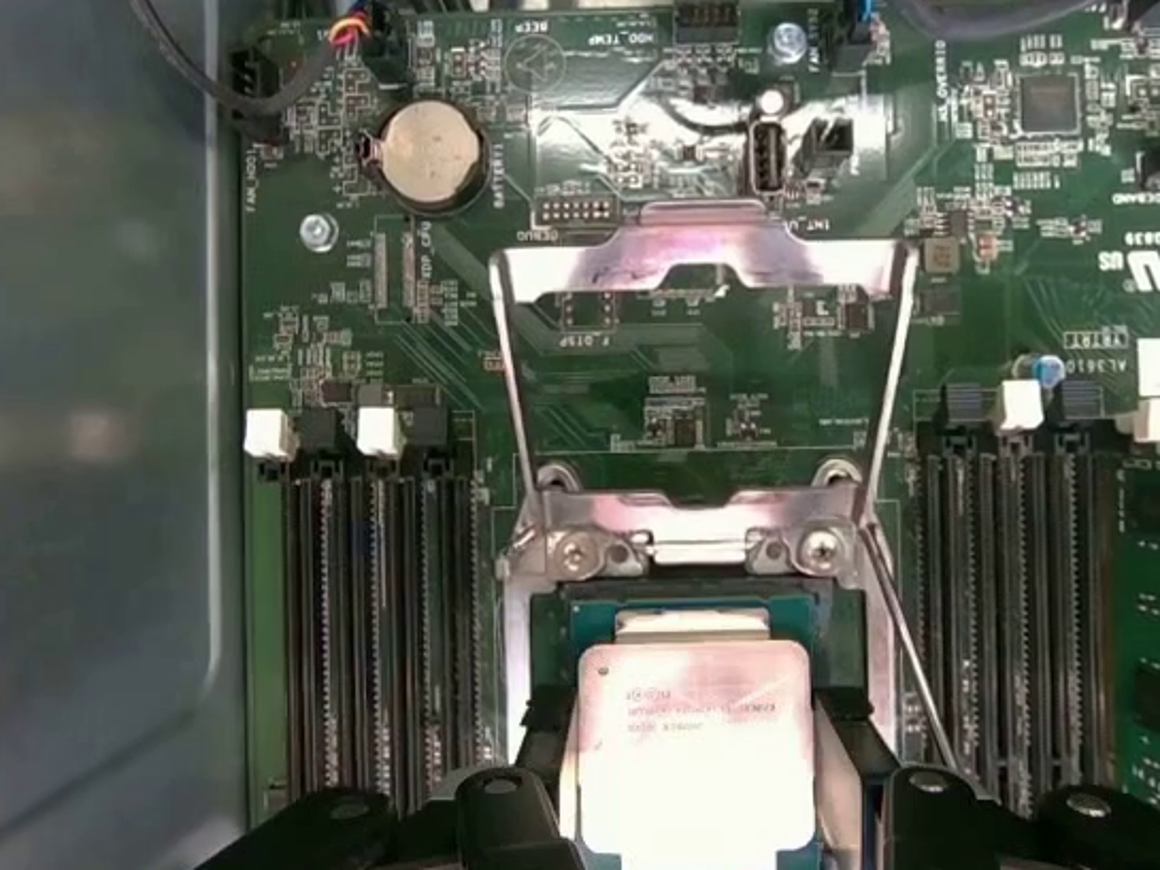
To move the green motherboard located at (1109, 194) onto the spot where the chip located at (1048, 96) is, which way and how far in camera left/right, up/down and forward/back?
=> 1.2cm left / 2.0cm up / 0.1cm forward
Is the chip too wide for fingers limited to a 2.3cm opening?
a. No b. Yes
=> a
